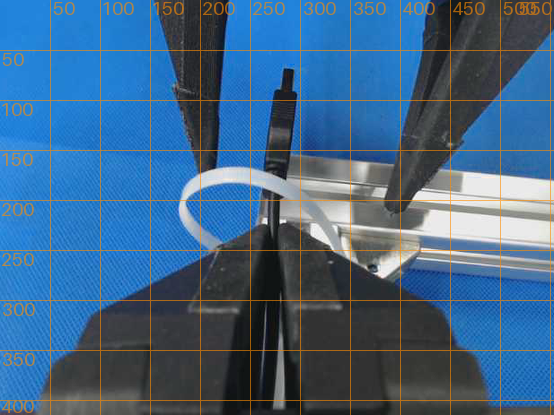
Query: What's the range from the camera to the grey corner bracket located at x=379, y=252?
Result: Approximately 201 millimeters.
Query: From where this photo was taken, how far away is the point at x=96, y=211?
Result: Approximately 232 millimeters.
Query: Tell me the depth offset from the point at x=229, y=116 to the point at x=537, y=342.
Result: Approximately -48 millimeters.
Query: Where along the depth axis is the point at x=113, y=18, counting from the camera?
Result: Approximately 291 millimeters.
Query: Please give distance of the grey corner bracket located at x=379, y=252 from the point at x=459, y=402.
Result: Approximately 133 millimeters.
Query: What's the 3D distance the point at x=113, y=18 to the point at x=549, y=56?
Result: Approximately 219 millimeters.
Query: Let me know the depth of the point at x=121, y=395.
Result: Approximately 69 millimeters.
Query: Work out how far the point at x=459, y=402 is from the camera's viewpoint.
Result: Approximately 69 millimeters.
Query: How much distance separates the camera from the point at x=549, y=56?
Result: Approximately 294 millimeters.
